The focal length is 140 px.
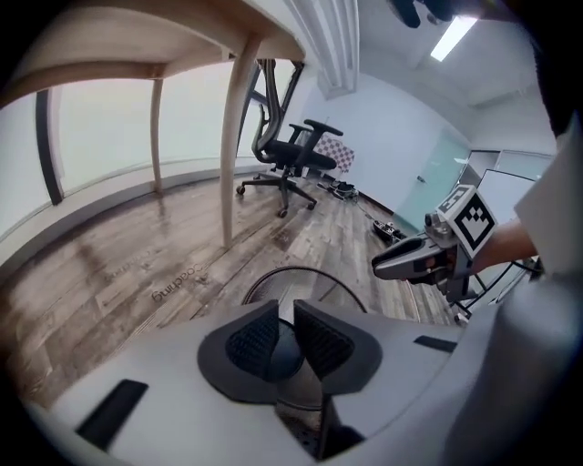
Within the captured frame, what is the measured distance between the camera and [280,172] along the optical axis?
1227 millimetres

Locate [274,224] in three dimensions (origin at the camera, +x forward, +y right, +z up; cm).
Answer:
(84.6, -9.3, 6.2)

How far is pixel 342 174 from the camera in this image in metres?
2.539

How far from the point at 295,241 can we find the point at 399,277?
64.3cm

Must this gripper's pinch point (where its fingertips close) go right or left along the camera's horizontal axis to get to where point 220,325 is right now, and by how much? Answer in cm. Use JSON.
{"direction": "left", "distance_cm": 4.5}

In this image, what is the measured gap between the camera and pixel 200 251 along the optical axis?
1.645 feet

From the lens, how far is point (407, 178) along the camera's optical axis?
2.306m

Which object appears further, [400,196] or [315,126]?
[400,196]

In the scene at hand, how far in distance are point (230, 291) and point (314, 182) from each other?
225.2cm

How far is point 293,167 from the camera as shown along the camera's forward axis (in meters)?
1.052

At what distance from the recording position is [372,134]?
7.186ft

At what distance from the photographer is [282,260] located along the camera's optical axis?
634mm

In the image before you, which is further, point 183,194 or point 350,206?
point 350,206

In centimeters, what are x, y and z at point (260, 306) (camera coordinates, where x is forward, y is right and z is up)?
(9.6, -2.2, -5.5)

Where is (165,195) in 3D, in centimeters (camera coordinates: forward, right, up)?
(67.2, -78.1, 24.7)

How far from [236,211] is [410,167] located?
343.9 cm

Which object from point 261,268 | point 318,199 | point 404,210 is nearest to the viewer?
point 261,268

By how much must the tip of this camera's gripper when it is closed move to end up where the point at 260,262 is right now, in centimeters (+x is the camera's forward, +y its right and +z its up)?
(46.8, -13.2, -6.9)

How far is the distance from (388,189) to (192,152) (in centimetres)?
348.9

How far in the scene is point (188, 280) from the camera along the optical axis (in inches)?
15.51

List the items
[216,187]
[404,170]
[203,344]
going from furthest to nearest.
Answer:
[404,170]
[216,187]
[203,344]

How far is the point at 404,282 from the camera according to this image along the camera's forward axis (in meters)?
0.855

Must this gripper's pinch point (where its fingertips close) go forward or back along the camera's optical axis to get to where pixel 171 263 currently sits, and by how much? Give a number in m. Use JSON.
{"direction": "forward", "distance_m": 0.299}

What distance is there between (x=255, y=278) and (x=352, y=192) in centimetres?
232.1

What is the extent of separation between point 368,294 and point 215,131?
186.3cm

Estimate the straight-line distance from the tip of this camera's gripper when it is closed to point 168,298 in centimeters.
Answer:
46.1

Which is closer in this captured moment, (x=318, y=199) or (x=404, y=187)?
(x=318, y=199)
